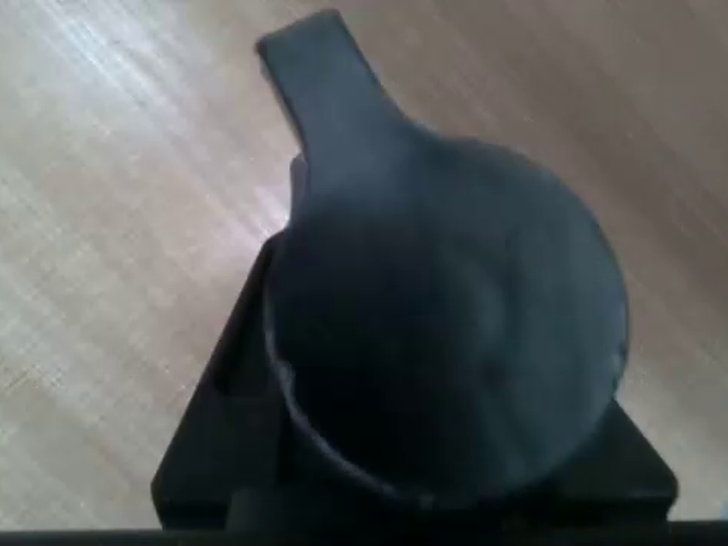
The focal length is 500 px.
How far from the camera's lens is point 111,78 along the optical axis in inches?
6.34

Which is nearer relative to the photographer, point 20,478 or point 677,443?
point 20,478

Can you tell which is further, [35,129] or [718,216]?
[718,216]

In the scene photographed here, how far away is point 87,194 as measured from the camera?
0.510ft

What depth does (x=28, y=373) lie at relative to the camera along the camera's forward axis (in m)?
0.146

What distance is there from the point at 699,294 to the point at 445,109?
0.460ft

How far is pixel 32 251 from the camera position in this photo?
0.489 ft

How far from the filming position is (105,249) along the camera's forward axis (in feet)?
0.510

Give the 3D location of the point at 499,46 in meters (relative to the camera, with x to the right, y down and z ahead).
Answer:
(0.056, -0.094, 0.209)

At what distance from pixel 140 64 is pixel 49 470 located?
0.136m

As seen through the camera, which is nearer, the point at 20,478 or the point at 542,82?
the point at 20,478

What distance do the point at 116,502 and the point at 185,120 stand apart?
0.127m

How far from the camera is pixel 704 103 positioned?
0.786 feet

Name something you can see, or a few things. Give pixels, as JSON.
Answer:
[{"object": "black cap", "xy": [448, 349]}]

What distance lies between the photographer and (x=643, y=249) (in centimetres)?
22.0

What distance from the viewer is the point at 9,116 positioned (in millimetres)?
150

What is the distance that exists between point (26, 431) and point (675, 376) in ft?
0.811

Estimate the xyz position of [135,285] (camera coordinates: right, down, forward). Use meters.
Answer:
(-0.075, 0.004, 0.158)
